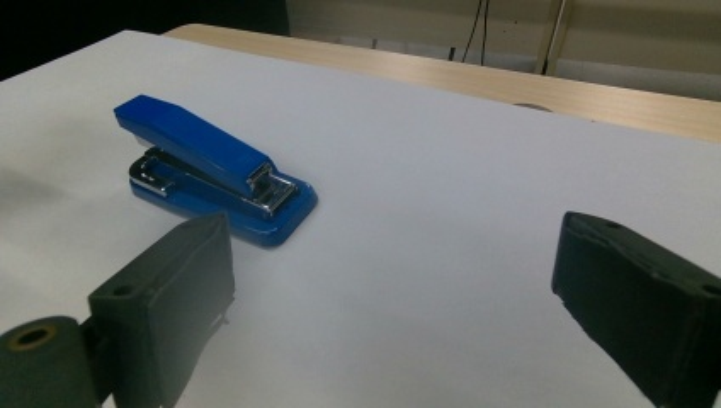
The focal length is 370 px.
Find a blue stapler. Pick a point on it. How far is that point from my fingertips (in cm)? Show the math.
Where the fingertips would meet: at (389, 224), depth ~ 11.2 cm
Blue stapler: at (201, 174), depth ~ 22.6 cm
Ahead = object depth - fingertip depth = 22.6 - 11.2 = 11.4 cm
Right of the fingertips ~ -10.6 cm
Down from the fingertips ~ -2.4 cm
Distance = sqrt(ahead**2 + right**2 + down**2) = sqrt(11.4**2 + (-10.6)**2 + (-2.4)**2) = 15.8 cm
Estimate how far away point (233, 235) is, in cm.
21.8
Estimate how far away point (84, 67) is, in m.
0.438
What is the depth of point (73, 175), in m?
0.280
